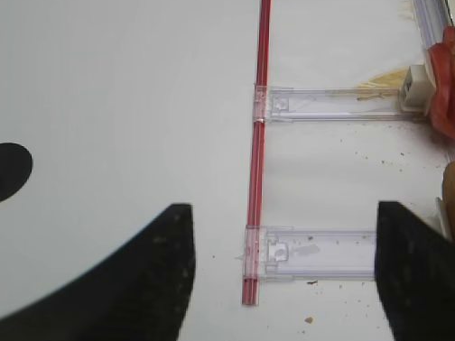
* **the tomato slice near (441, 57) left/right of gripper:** right
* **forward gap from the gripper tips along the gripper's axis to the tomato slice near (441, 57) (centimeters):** 26.3
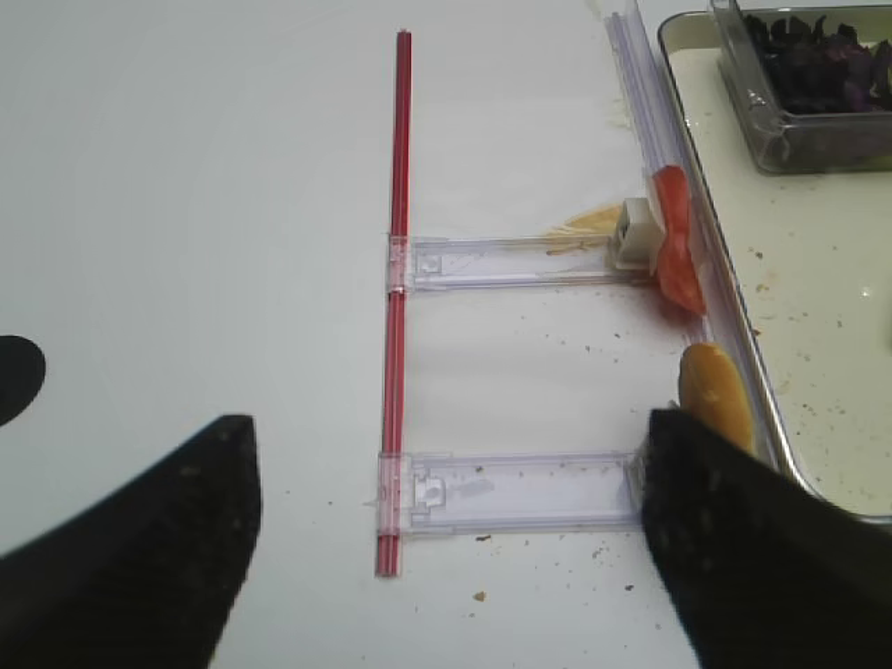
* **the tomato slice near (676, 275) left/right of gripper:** right
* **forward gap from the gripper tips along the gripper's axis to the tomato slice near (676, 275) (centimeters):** 23.3
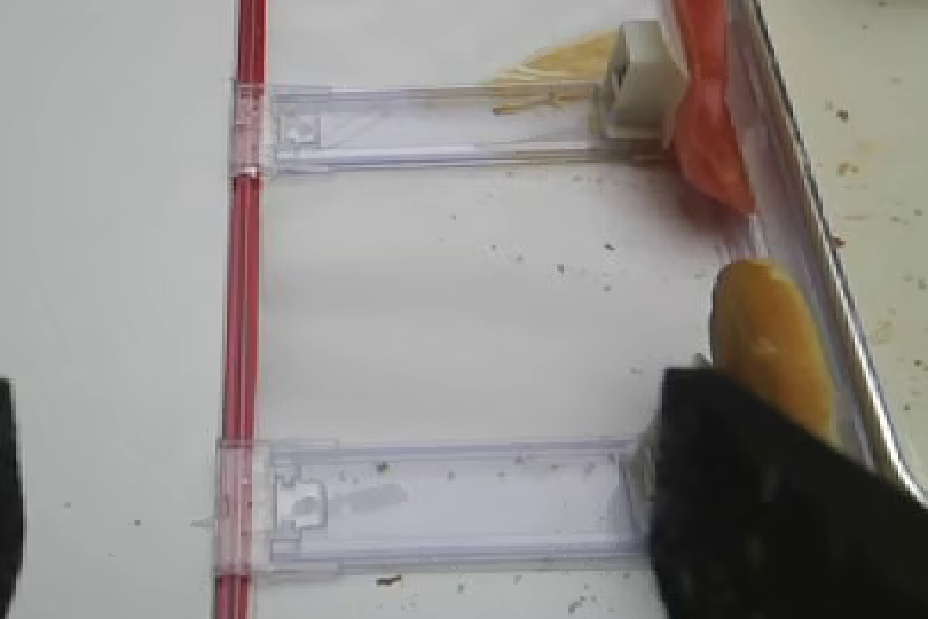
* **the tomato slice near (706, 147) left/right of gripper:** right
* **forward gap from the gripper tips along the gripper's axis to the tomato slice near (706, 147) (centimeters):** 23.3
